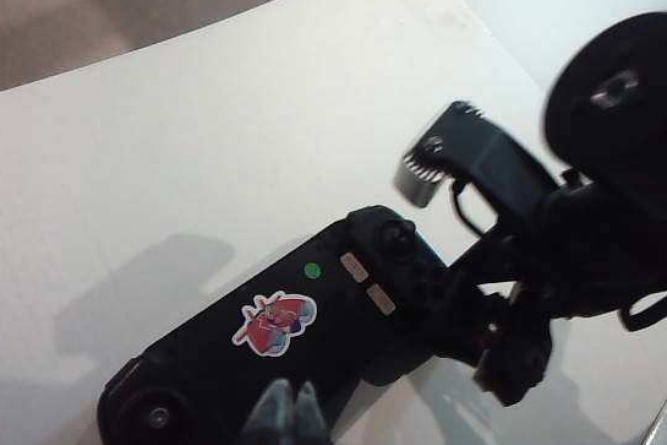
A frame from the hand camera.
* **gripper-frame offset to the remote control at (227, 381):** left by 2.2 inches, down by 6.0 inches, forward by 5.6 inches
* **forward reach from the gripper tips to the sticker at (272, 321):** 7.0 inches
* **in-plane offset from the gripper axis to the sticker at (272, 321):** left by 1.4 inches, down by 5.7 inches
